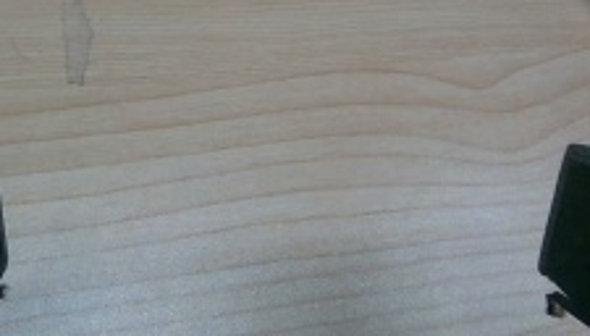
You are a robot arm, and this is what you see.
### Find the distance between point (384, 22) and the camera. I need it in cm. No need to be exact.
20 cm.

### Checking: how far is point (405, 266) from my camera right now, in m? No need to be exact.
0.14 m.

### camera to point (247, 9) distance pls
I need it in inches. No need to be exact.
7 in.

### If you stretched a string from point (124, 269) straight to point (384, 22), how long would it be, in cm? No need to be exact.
12 cm.

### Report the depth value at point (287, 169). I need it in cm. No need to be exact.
15 cm.

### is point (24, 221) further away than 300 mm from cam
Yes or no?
No.

